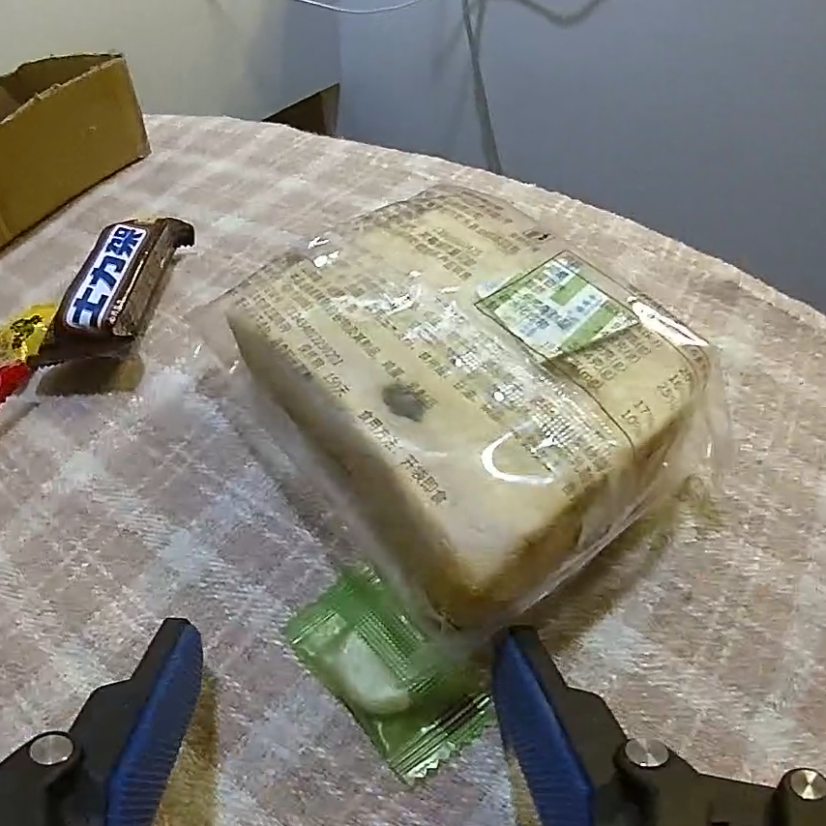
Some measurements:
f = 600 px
the green packet at 387,670 broader than 0.9 cm
(A) No
(B) Yes

B

distance camera the green packet at 387,670
(A) 8.3 cm
(B) 12.0 cm
(C) 17.6 cm
(D) 5.7 cm

B

